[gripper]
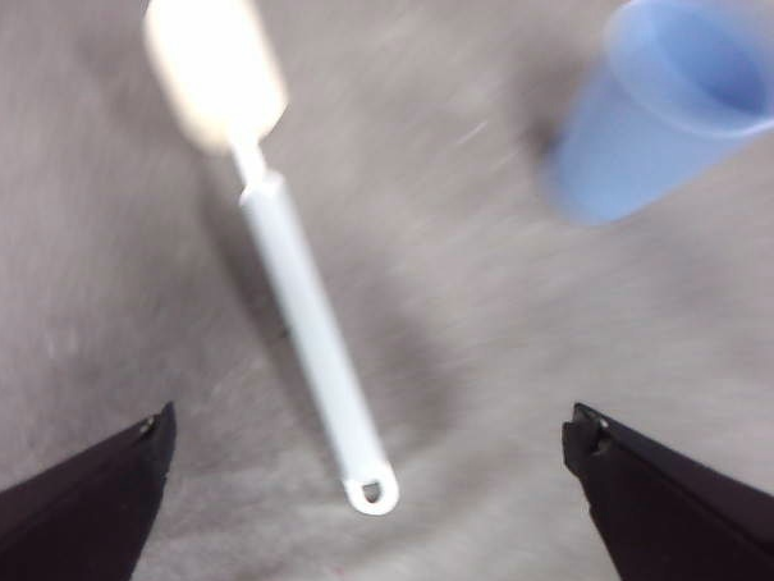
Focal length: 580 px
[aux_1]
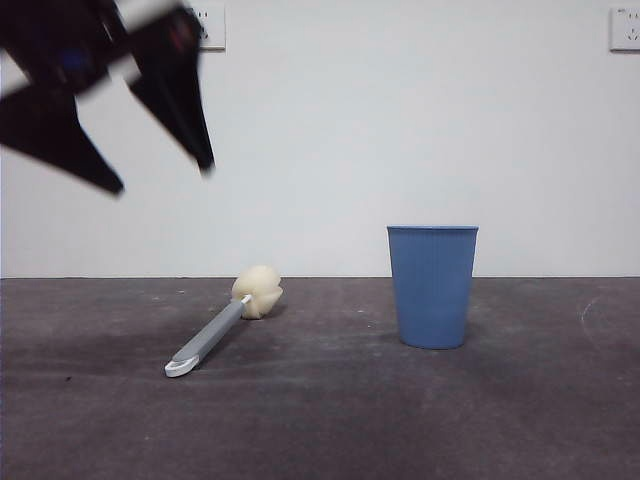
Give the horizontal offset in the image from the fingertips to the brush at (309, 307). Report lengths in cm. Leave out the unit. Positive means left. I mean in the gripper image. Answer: 3.2
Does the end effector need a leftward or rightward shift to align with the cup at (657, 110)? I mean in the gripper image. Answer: right
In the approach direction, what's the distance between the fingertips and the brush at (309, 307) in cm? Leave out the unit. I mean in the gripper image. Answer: 15.2
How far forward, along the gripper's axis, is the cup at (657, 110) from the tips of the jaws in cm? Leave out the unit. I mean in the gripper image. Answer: 14.9
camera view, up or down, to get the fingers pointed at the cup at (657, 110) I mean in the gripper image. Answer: up
